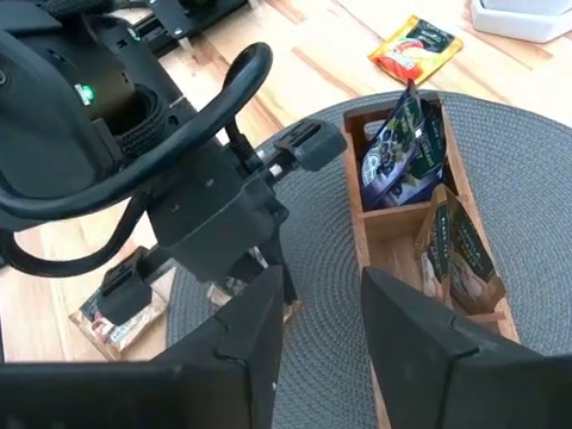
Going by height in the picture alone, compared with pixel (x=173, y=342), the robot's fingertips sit higher.
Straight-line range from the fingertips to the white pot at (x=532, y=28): 37.3cm.
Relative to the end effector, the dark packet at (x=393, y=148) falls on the right.
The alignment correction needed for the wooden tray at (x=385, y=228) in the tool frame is 5.7cm to the right and 4.8cm down.
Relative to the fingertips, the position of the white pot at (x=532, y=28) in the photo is higher.
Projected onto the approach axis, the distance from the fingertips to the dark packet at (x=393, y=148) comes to 16.4cm.
